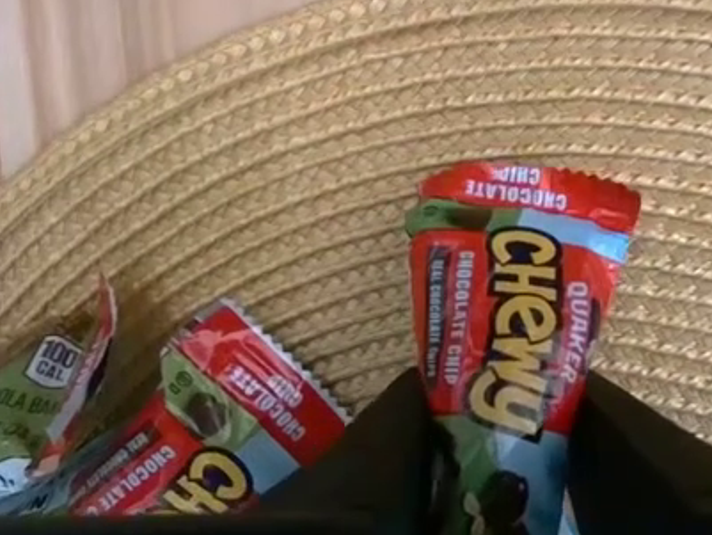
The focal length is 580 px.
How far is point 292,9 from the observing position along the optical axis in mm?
116

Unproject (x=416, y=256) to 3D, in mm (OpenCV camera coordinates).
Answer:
(10, -2, 96)

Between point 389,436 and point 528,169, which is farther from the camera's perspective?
point 528,169

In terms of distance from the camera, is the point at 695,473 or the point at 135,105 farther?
the point at 135,105

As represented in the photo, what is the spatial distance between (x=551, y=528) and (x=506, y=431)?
1.5 centimetres

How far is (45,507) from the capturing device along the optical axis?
12.1 centimetres

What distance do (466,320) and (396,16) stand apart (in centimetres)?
6.1

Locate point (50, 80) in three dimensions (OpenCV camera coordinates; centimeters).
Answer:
(-6.2, -3.8, 13.0)

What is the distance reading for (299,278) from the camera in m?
0.119

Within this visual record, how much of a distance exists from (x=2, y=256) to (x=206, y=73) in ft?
0.199

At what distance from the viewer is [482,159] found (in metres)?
0.108

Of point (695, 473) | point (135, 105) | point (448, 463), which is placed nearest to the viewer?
point (695, 473)

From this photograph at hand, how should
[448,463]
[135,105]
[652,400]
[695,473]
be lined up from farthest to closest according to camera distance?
[135,105] → [652,400] → [448,463] → [695,473]

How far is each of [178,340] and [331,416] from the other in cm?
3.4

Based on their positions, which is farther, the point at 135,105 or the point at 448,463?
the point at 135,105

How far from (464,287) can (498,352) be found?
0.012m

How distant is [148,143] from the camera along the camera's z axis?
0.410 ft

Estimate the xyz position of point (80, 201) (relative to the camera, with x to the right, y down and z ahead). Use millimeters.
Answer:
(-57, -14, 130)

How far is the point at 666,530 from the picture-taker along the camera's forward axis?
57 millimetres

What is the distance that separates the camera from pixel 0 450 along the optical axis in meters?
0.109

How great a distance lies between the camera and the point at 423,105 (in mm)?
110

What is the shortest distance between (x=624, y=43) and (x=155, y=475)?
0.122 m

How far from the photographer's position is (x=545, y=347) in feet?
0.271
